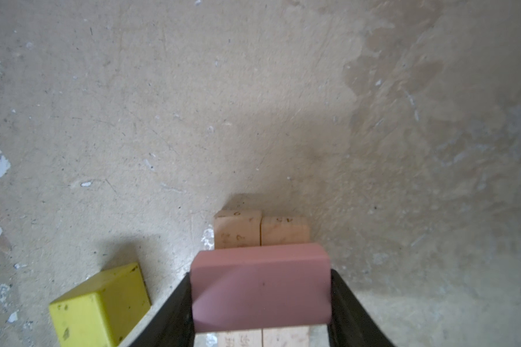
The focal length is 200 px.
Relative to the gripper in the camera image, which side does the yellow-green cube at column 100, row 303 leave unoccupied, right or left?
Right.
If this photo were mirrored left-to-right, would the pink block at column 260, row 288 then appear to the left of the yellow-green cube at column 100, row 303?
Yes.
